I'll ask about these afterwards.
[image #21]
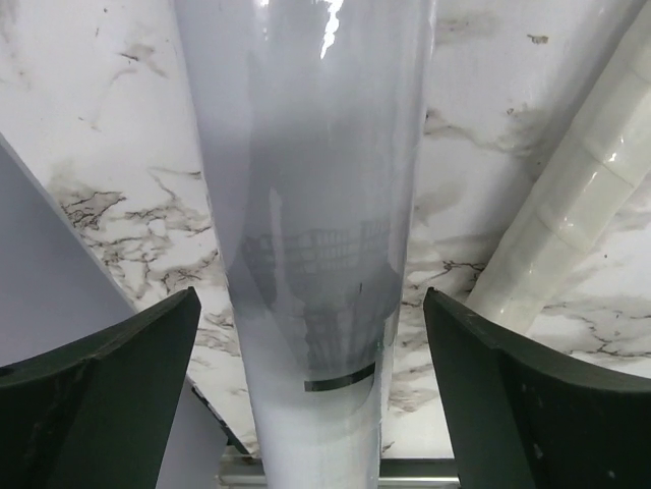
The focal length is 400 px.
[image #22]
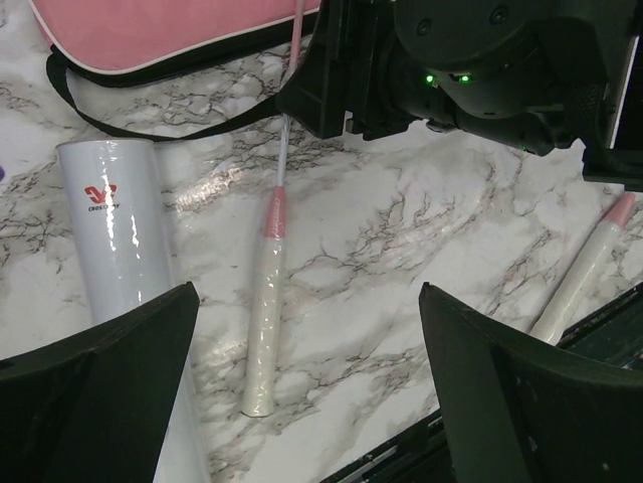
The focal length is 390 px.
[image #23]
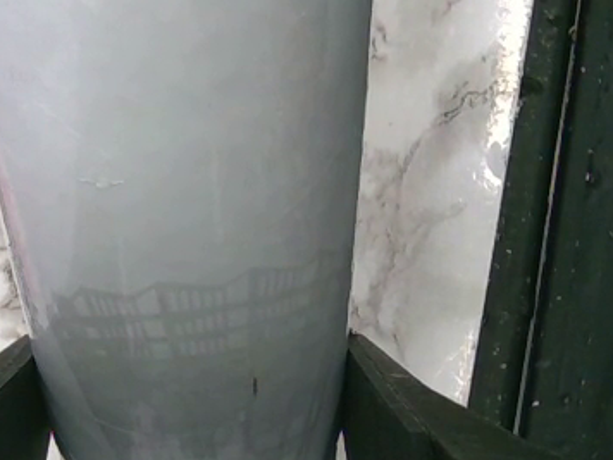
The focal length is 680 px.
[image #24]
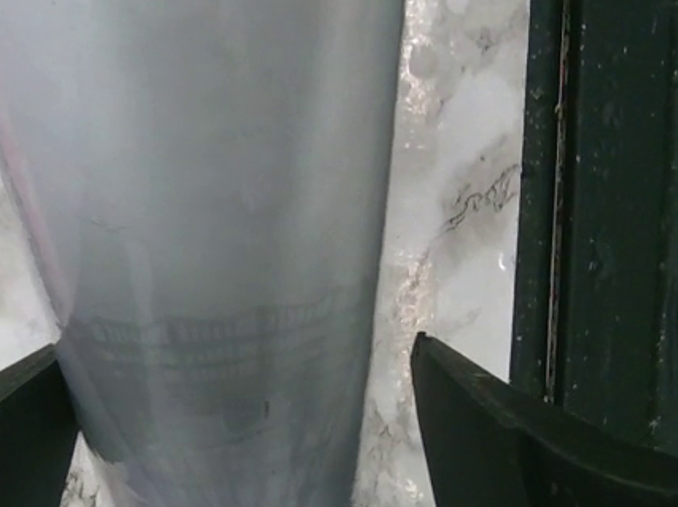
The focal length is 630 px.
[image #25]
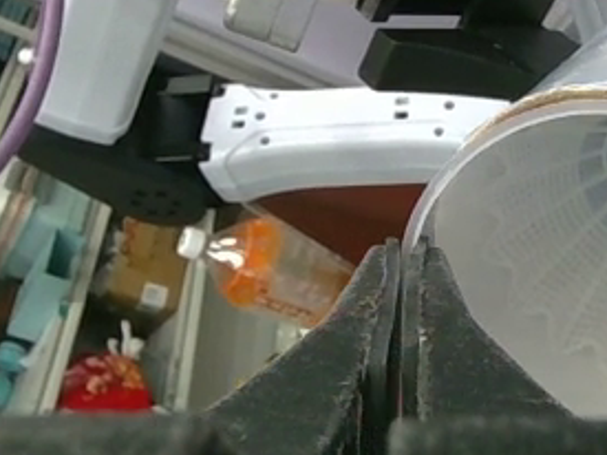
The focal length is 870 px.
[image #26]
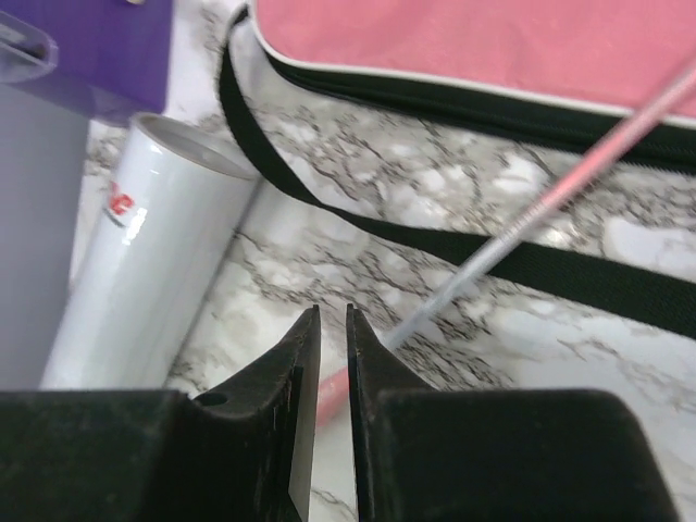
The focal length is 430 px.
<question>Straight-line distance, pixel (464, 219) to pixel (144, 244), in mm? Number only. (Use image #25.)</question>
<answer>2358</answer>
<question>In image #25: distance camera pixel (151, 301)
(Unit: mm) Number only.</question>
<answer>2399</answer>
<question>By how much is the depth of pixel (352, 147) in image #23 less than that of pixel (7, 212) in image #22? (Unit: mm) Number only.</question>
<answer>211</answer>
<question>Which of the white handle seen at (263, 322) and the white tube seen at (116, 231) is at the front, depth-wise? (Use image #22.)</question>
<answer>white tube</answer>
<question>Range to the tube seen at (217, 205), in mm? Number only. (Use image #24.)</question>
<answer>102</answer>
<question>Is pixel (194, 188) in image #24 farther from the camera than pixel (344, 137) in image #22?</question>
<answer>No</answer>
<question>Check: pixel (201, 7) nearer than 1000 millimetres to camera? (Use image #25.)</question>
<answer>Yes</answer>
